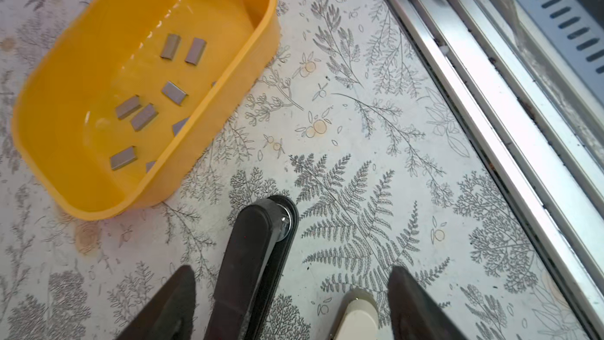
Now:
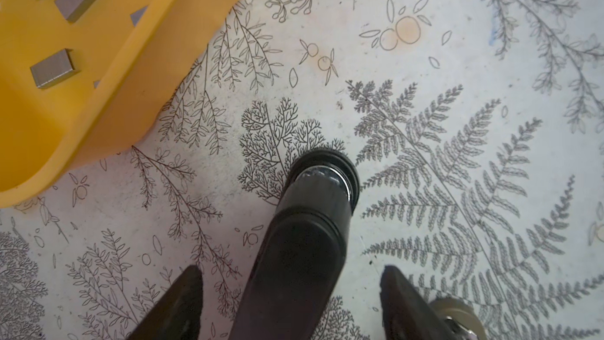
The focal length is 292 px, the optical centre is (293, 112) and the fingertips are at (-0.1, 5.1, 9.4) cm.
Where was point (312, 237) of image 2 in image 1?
[256, 215]
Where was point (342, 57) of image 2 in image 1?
[286, 142]
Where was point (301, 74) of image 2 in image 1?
[264, 153]
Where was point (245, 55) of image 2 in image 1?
[233, 144]
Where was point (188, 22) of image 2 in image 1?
[205, 126]
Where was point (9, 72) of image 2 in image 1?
[97, 159]
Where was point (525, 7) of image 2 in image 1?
[377, 112]
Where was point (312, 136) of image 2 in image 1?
[271, 188]
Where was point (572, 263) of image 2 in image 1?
[426, 257]
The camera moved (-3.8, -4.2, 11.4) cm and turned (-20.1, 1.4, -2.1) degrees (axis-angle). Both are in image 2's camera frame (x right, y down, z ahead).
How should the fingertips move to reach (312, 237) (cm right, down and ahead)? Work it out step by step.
Match in image 1: (256, 215)
Lens distortion: small
Without the rotation = (256, 215) rotated by (20.1, -1.4, 2.1) degrees = (249, 107)
Shift in y = 107 - 237 = -130 px
Pixels from centre = 107 - 112 = -5 px
Depth = (focal length * move down - pixels from centre * move ahead) / shift = (292 * (-4.2) - (-5) * 11.4) / (-130) = (-1226.4 - (-57)) / (-130) = -1169.4 / (-130) = 9.0 cm
Right of the camera ~ 0.6 cm
Down from the camera ~ 3.6 cm
Offset = (right, down, depth) - fingertips = (0.6, 3.6, 9.0) - (-0.1, 5.1, 9.4) = (0.7, -1.5, -0.4) cm
Would the fingertips close on that exact spot? maybe
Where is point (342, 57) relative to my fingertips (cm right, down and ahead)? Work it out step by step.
Match in image 1: (286, 142)
Lens distortion: small
Without the rotation = (286, 142) rotated by (20.1, -1.4, 2.1) degrees = (279, 37)
Shift in x = 279 - 342 = -63 px
Pixels from centre = 279 - 293 = -14 px
Depth = (focal length * move right - pixels from centre * move ahead) / shift = (292 * (-3.8) - (-14) * 11.4) / (-63) = (-1109.6 - (-159.6)) / (-63) = -950 / (-63) = 15.1 cm
Right of the camera = (x - centre x) * depth / focal length = (342 - 293) * 15.1 / 292 = 2.5 cm
Down from the camera = (y - centre y) * depth / focal length = (57 - 112) * 15.1 / 292 = -2.8 cm
Offset = (right, down, depth) - fingertips = (2.5, -2.8, 15.1) - (-0.1, 5.1, 9.4) = (2.6, -7.9, 5.7) cm
Would the fingertips close on that exact spot? no
